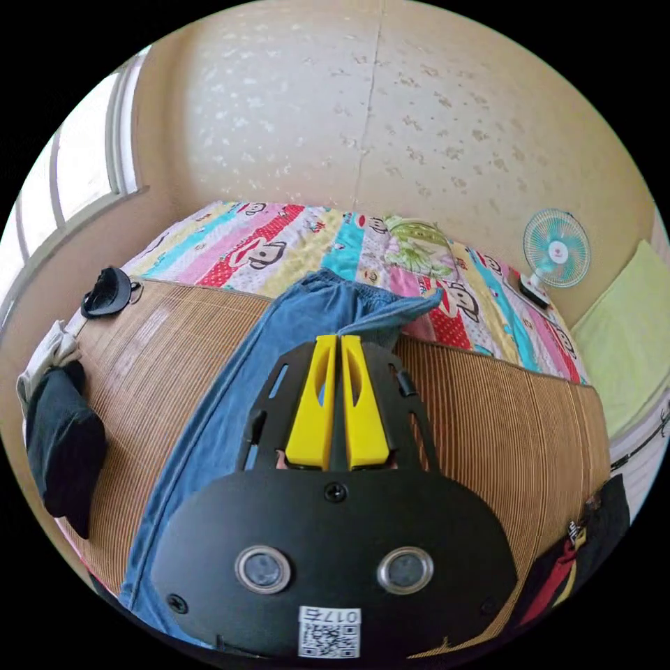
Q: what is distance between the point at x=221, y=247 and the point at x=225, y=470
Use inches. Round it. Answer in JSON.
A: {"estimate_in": 28}
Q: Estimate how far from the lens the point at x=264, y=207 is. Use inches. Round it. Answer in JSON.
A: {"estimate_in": 35}
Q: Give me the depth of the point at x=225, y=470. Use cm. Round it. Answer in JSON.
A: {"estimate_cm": 23}
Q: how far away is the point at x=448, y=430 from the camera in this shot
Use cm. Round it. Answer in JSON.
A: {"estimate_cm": 31}
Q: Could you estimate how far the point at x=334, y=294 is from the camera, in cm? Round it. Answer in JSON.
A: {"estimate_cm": 48}
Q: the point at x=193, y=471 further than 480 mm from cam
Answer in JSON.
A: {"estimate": false}
